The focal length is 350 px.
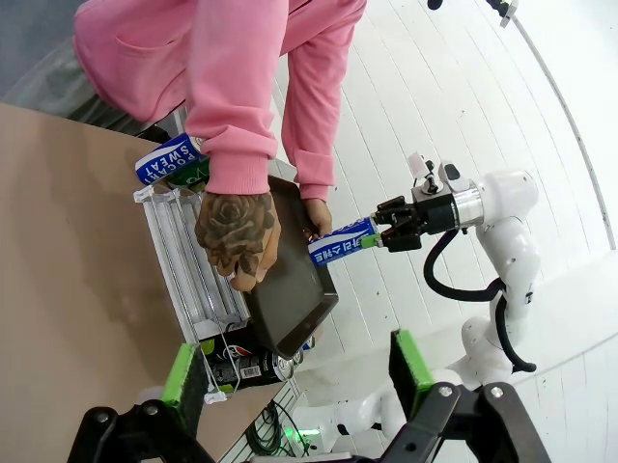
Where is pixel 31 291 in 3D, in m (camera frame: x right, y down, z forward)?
(-0.319, 0.064, 0.310)

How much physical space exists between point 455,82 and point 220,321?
2004 millimetres

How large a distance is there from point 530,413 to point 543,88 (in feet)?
6.954

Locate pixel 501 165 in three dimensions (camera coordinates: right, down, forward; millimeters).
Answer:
(1159, -424, 1858)

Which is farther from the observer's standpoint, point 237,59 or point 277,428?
point 277,428

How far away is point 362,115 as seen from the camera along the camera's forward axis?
2.062m

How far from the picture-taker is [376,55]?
2006mm

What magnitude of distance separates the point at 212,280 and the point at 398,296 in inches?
62.41

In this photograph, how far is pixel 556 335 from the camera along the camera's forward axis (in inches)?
67.58

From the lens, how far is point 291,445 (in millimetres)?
948

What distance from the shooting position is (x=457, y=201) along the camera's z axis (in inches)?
21.92

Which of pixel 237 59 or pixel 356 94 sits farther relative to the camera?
pixel 356 94

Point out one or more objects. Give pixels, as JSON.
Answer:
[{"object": "tray", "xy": [291, 290]}]

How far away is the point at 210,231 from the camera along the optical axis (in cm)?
37.5

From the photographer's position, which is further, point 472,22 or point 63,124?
point 472,22

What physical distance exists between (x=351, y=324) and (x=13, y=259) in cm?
201.9

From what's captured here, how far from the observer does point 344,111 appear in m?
2.090

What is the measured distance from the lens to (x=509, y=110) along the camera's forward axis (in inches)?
71.81
